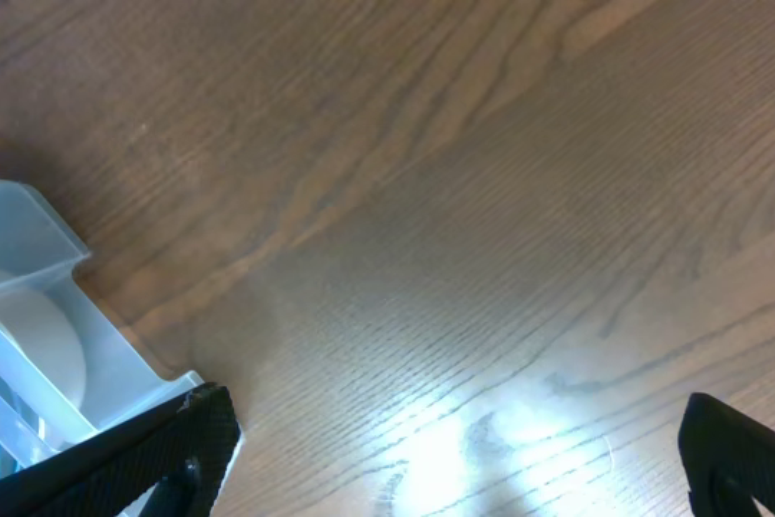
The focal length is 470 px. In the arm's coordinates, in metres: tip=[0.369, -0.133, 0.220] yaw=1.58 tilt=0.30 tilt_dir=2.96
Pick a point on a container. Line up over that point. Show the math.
Container: at (53, 338)
Where the gripper would land: (432, 261)
Gap right in the image ≈ -0.240 m
Gap up in the image ≈ -0.046 m
Image right, in the arm's axes = (cos(yaw), sin(yaw)) = (cos(1.58), sin(1.58)) = (-0.009, 1.000)
Image up, in the arm's axes = (-sin(yaw), cos(yaw)) = (-1.000, -0.009)
Move = gap right × image right + gap up × image up = -0.240 × (-0.009, 1.000) + (-0.046) × (-1.000, -0.009) = (0.048, -0.240) m
New position = tip + move = (0.369, -0.133) + (0.048, -0.240) = (0.417, -0.373) m
Length of the move = √(0.048² + (-0.240)²) = 0.245 m
Lined up to begin with (within 0.02 m)? 0.245 ≥ 0.02, so no
